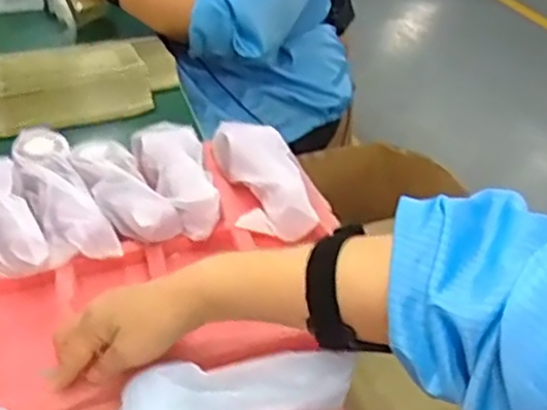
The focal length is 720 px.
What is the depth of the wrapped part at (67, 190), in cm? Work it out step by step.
Opposite edges: (31, 129), (89, 258)
True span ≈ 13.6 cm
Span in the image = sqrt((89 - 31)^2 + (258 - 129)^2) = 141 px
Depth = focal length * true span / span in the image = 720 * 13.6 / 141 = 69.4 cm
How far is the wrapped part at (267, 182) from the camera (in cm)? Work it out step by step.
Opposite edges: (246, 123), (285, 243)
True span ≈ 12.7 cm
Span in the image = sqrt((285 - 246)^2 + (243 - 123)^2) = 126 px
Depth = focal length * true span / span in the image = 720 * 12.7 / 126 = 72.6 cm
